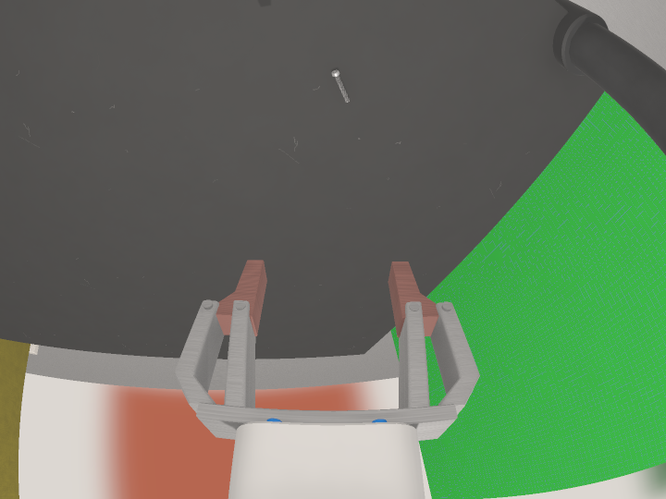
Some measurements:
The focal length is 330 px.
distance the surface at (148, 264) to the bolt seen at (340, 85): 16.3 inches
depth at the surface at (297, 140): 14.3 inches
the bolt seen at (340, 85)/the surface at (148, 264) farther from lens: The surface at (148, 264)
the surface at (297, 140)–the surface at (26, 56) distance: 12.9 inches
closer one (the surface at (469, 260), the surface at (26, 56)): The surface at (26, 56)
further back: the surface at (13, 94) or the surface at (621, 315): The surface at (621, 315)
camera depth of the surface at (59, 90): 9.2 inches
